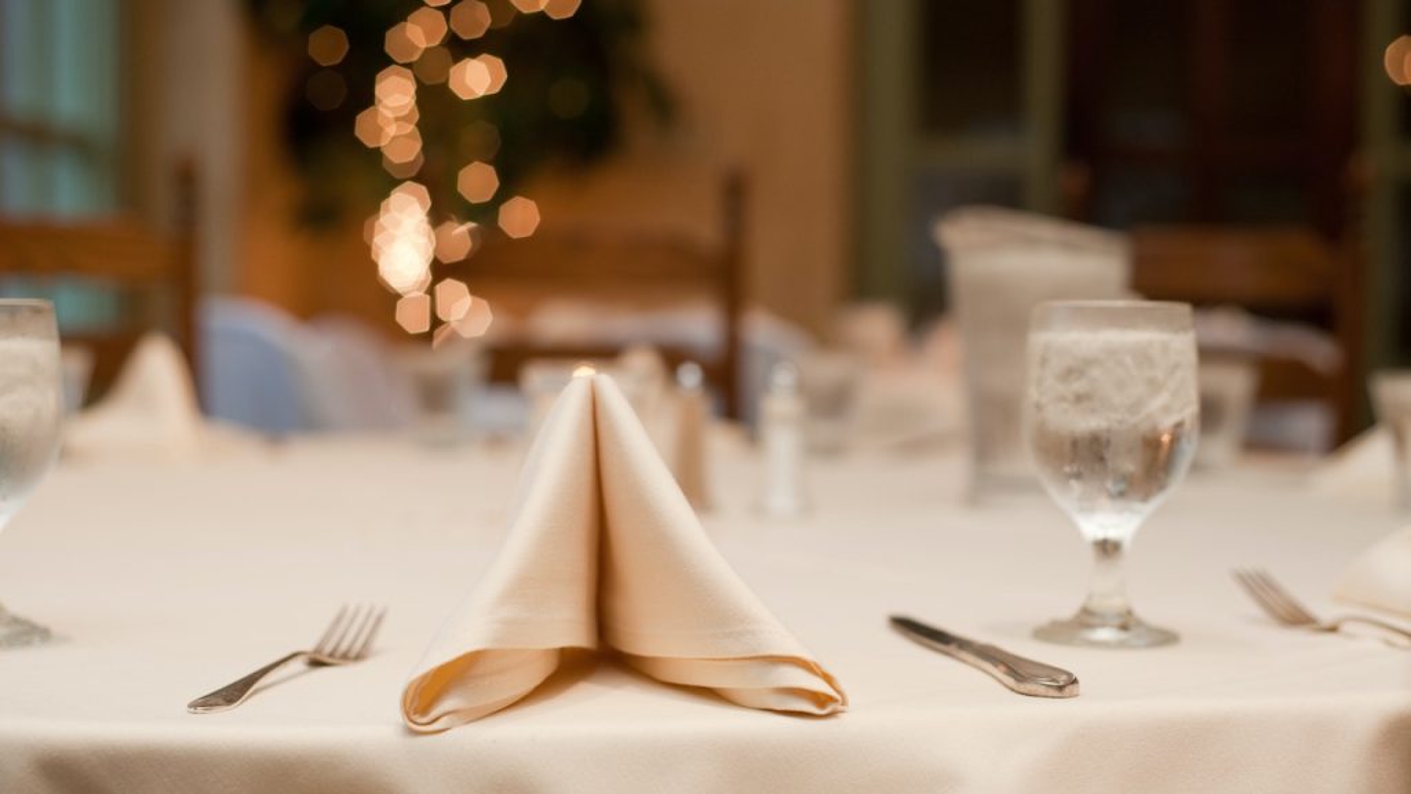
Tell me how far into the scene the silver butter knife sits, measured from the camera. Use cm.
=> 97.5 cm
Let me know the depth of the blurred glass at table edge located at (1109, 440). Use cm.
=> 104.4 cm
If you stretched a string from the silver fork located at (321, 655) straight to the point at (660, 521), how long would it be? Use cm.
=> 15.8 cm
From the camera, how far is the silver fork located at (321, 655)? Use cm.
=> 98.3 cm
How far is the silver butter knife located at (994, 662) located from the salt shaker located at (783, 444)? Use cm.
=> 59.5 cm
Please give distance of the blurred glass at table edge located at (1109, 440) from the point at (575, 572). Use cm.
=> 25.8 cm
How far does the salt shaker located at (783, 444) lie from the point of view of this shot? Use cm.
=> 156.0 cm
